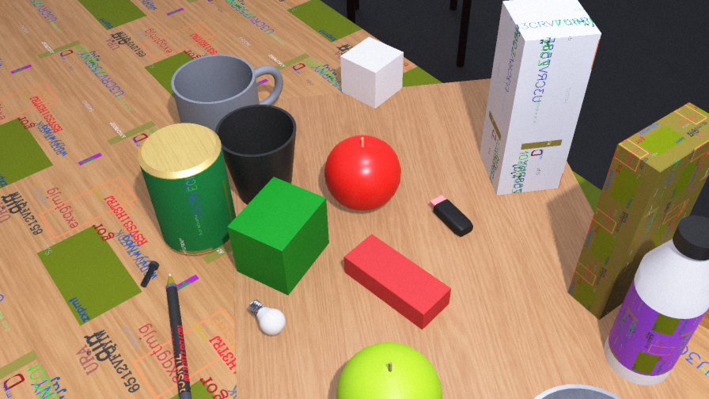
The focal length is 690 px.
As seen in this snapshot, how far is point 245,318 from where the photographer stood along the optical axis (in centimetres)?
62.0

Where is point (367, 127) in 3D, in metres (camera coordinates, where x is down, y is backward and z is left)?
(-0.083, -0.803, -0.015)

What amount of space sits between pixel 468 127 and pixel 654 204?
311 mm

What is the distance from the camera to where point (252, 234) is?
1.986ft

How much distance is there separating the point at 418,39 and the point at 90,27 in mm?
1727

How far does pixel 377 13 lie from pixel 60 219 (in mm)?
2145

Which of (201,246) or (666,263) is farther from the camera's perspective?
(201,246)

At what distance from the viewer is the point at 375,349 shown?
0.517 m

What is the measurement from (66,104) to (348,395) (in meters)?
0.555

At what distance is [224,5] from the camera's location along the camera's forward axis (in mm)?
1006

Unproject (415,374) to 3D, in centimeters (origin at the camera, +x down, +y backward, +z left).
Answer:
(12.6, -49.8, -4.4)

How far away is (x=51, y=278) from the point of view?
659 millimetres

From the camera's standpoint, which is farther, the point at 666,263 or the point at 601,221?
the point at 601,221

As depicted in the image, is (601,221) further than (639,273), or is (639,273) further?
(601,221)

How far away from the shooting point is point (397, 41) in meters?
2.544

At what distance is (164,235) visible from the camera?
665 millimetres

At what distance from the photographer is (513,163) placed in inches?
27.23
